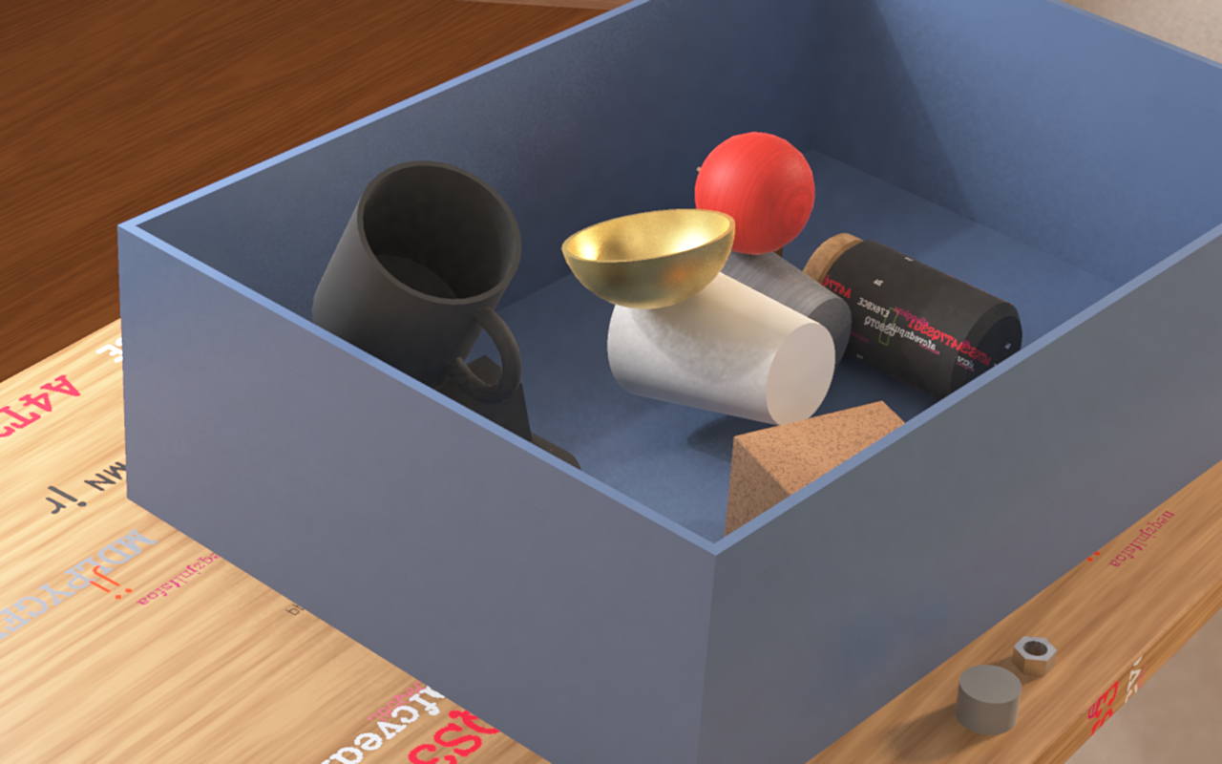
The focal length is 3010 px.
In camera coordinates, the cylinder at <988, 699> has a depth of 1.49 meters.
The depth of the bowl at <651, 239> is 1.66 meters.
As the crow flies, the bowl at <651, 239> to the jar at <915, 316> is 0.17 meters.
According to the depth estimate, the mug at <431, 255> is 1.55 meters from the camera.
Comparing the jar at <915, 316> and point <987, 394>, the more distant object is the jar at <915, 316>.
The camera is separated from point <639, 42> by 1.81 meters.
